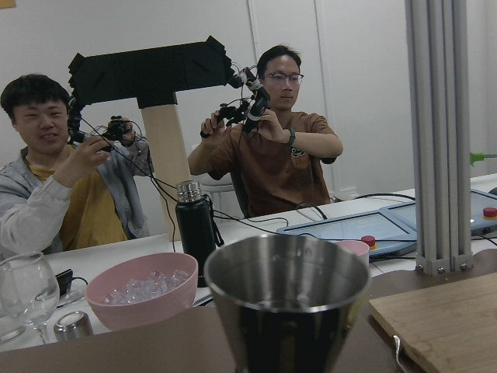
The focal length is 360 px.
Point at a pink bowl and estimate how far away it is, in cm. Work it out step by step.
Position in the image: (116, 316)
Edges: (89, 304), (196, 277)
Apparent size = sqrt((196 - 89)^2 + (304 - 277)^2) = 110 px
Real size ≈ 17.0 cm
Distance from the camera = focal length * real size / apparent size = 360 * 17.0 / 110 = 55.6 cm
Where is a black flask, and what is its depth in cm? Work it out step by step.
Position in the image: (192, 206)
Edges: (187, 180), (205, 286)
Apparent size = sqrt((205 - 187)^2 + (286 - 180)^2) = 108 px
Real size ≈ 22.8 cm
Distance from the camera = focal length * real size / apparent size = 360 * 22.8 / 108 = 76.0 cm
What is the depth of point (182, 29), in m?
2.196
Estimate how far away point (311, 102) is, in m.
2.396
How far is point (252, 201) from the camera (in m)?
1.578
